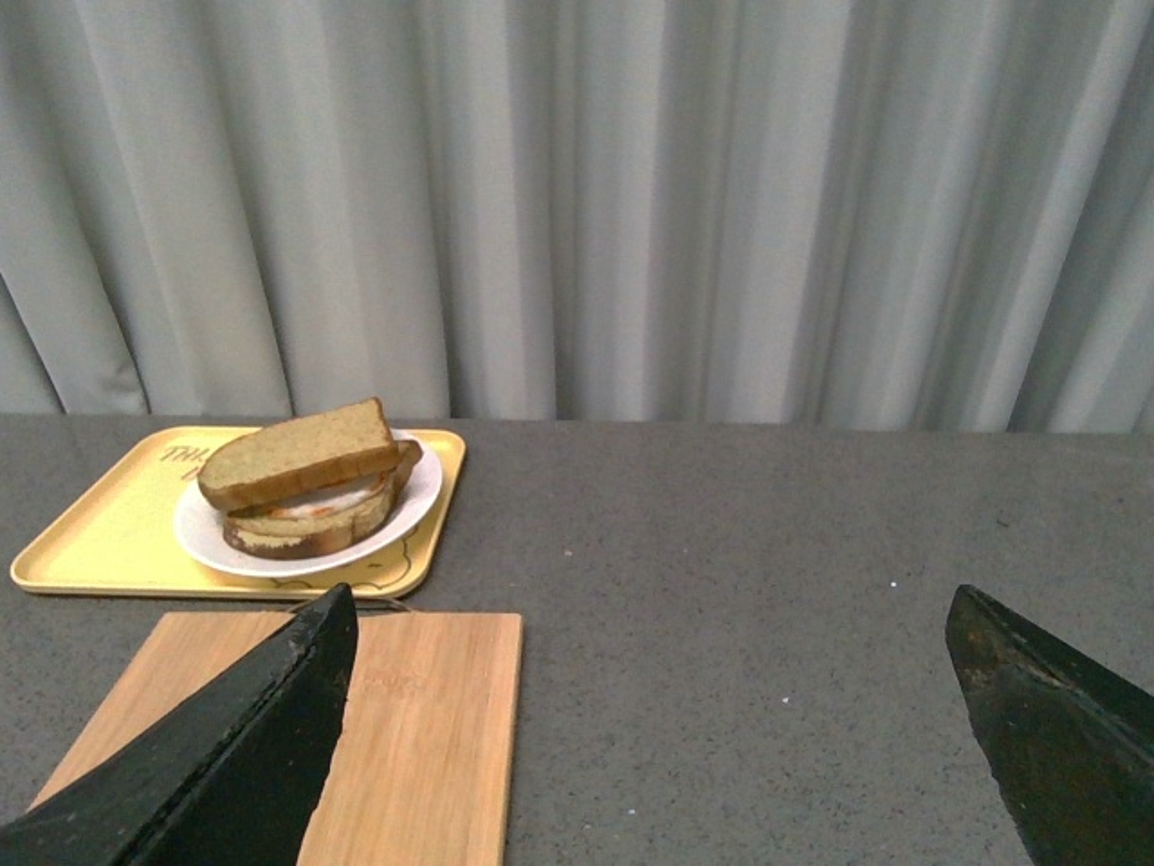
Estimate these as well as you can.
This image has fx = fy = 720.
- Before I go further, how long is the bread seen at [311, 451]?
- 13.7 centimetres
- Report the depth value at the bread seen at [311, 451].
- 52.5 centimetres
